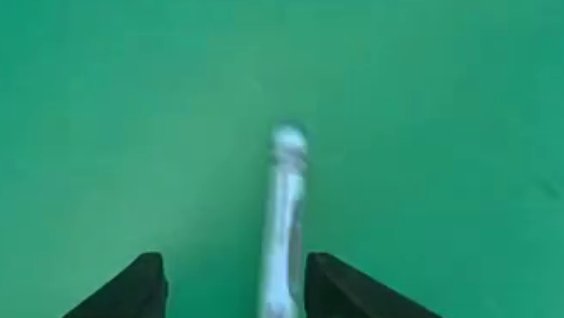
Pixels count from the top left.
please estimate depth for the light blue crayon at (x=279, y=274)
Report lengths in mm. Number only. 156
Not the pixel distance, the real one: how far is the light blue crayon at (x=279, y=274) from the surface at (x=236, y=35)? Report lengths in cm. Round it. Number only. 7
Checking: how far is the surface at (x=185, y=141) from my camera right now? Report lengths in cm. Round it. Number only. 16
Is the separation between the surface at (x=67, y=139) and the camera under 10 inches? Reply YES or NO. YES
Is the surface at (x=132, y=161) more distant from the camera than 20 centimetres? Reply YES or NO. NO
